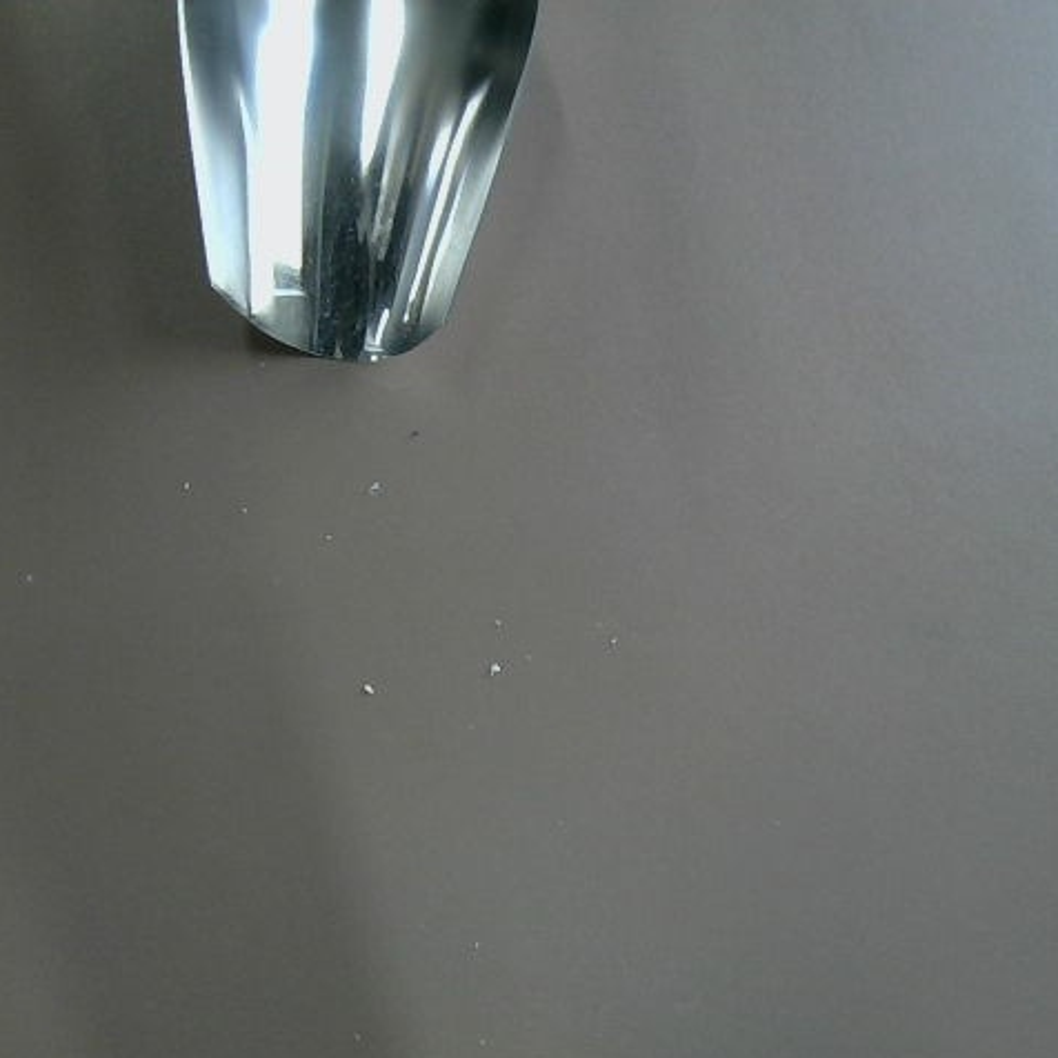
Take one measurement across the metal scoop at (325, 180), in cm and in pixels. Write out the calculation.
Physical span ~ 8.2 cm
Edges: (196, 180), (492, 180)
Apparent span = 492 - 196 = 296 px
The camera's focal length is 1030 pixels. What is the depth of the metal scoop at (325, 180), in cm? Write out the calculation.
Distance from the camera = focal length * physical span / apparent span = 1030 * 8.2 / 296 = 28.5 cm
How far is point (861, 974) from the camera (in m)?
0.334
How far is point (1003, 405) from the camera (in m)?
0.333
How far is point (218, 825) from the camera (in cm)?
31.6
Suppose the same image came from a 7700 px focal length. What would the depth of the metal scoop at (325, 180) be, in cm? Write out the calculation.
Distance from the camera = focal length * physical span / apparent span = 7700 * 8.2 / 296 = 213.3 cm
